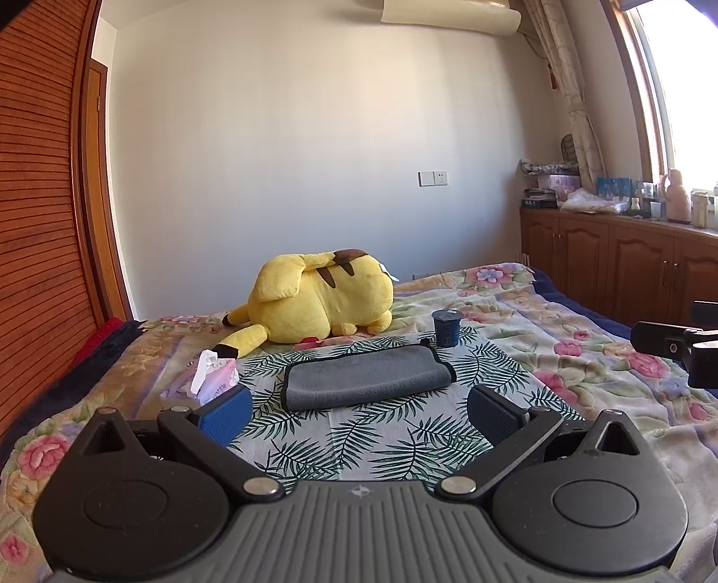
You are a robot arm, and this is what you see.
Query: How far is the palm-leaf cloth at (x=359, y=442) from me, looking through this camera? Use cm. Roughly is fine.
Result: Around 44 cm
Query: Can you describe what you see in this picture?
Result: A gripper faces a bed with floral bedding, where a gray towel lies on a leaf-print cloth near a tissue pack, a dark blue cup and a big yellow plush toy, with wooden cabinets by a bright window.
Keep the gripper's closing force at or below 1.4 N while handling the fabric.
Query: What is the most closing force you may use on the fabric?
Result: 1.4 N
Query: How far away from the viewer does the yellow plush toy at (x=314, y=301) sit? Use cm. Roughly is fine.
Result: Around 84 cm
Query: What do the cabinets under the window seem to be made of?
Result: They seem to be made of brown wood.
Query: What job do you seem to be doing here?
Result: Folding or rolling a towel
